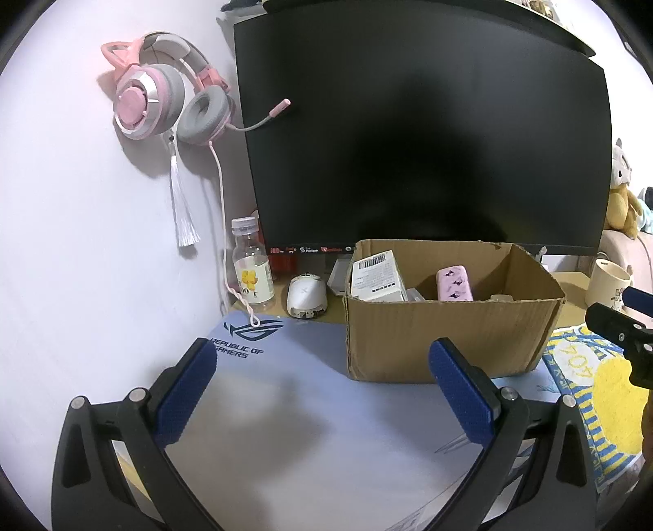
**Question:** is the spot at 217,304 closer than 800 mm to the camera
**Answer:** Yep

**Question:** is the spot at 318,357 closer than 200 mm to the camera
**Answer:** Nope

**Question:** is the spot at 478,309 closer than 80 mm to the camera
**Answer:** Nope

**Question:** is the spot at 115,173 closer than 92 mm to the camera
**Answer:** Nope

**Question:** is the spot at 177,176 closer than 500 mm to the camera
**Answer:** Yep

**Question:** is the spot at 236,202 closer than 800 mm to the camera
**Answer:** Yep

